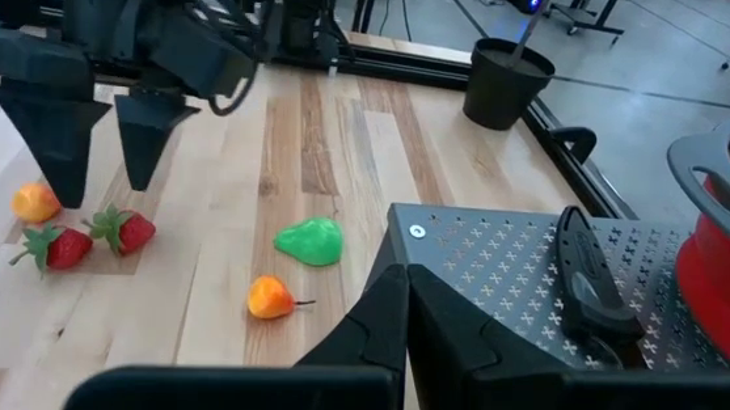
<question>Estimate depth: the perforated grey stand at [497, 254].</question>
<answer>23.5 centimeters.</answer>
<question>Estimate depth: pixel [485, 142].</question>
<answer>60.7 centimeters.</answer>
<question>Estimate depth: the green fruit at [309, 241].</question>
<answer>37.4 centimeters.</answer>
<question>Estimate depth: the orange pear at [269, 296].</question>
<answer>31.4 centimeters.</answer>
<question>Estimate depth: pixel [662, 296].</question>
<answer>24.2 centimeters.</answer>
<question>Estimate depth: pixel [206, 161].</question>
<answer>44.4 centimeters.</answer>
